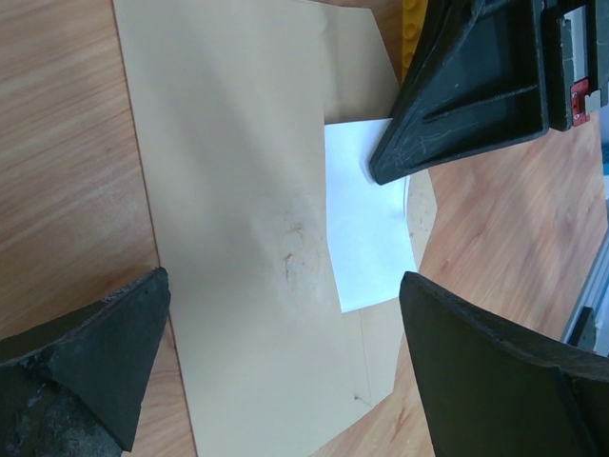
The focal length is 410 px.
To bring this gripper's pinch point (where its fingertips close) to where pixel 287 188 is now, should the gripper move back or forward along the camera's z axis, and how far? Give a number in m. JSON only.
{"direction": "forward", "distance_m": 0.042}

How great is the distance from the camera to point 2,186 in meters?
0.115

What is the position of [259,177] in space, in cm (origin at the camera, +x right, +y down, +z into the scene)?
(-2.0, -2.2, 17.9)

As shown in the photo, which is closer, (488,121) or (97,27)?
(97,27)

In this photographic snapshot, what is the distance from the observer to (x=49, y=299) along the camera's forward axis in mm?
126

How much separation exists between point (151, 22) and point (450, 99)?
132 millimetres

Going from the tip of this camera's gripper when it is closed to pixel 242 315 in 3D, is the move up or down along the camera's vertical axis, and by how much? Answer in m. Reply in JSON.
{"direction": "down", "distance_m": 0.019}

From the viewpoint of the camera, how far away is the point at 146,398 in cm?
15.0

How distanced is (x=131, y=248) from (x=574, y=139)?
520mm

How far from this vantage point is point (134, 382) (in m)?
0.115

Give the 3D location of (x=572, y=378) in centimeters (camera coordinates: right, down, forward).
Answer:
(4.1, 2.3, 6.3)

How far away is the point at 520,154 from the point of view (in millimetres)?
380

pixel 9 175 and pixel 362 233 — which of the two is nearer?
pixel 9 175

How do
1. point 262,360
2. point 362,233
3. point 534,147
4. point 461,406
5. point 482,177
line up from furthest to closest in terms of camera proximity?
point 534,147
point 482,177
point 362,233
point 262,360
point 461,406

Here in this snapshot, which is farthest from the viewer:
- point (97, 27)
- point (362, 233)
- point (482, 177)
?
point (482, 177)

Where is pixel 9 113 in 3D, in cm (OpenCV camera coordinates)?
(-8.6, -3.3, 11.5)

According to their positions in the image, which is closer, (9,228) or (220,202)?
(9,228)

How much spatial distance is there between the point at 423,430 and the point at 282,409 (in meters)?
0.148

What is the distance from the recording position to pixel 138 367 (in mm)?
118

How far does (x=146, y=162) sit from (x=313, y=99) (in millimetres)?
90

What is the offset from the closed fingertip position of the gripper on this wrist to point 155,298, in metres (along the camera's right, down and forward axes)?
(-0.041, 0.004, -0.016)

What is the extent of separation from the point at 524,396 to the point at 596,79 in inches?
6.26

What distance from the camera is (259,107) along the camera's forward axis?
0.177 meters

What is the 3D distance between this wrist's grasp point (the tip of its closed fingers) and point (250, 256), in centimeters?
3.4

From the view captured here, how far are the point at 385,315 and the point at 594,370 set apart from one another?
185 millimetres

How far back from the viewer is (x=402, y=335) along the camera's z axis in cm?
27.0

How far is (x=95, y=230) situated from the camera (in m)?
0.134
